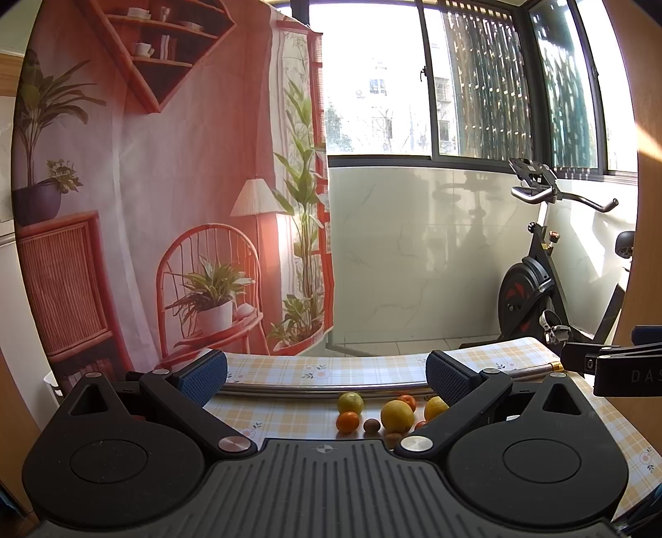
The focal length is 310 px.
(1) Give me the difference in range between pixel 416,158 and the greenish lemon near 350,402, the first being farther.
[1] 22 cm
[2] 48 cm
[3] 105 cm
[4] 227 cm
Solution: 3
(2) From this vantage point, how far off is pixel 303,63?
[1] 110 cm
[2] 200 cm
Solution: 1
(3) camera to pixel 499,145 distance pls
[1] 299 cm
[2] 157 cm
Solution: 2
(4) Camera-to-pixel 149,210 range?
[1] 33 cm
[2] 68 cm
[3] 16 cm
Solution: 2
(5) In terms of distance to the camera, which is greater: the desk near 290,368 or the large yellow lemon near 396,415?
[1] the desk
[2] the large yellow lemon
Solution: 1
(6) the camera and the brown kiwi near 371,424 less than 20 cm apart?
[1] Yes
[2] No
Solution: 2
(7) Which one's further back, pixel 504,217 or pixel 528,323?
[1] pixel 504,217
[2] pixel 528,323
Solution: 1
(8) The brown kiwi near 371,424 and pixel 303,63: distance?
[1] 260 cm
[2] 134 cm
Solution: 2
